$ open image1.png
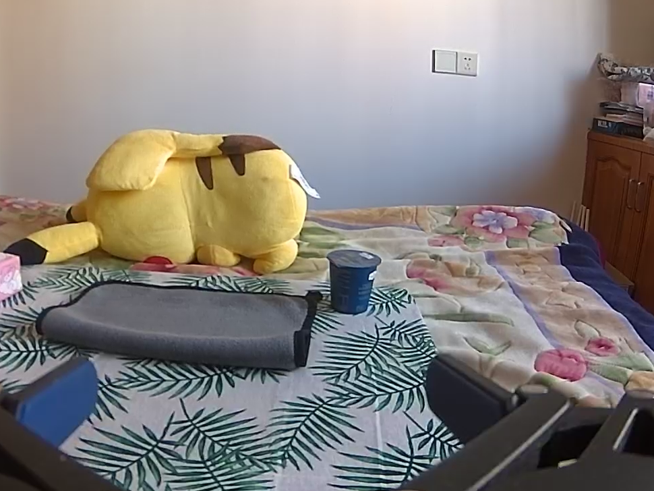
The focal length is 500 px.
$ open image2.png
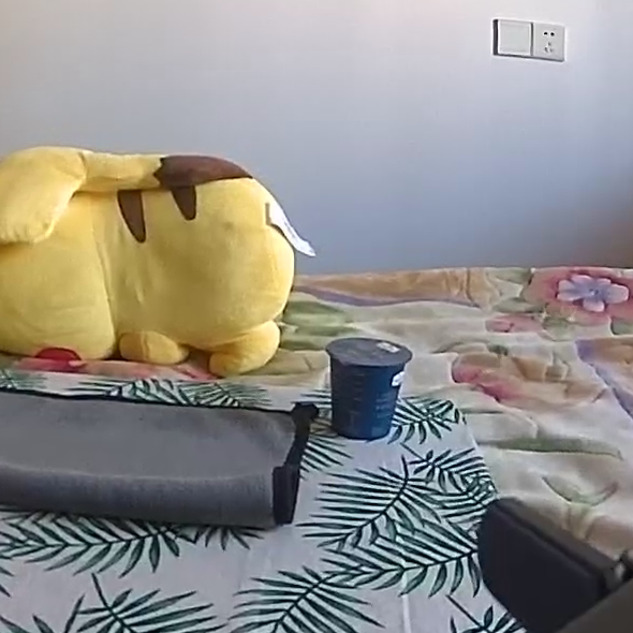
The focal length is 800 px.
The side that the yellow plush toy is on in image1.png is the left.
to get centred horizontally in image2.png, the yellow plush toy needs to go right.
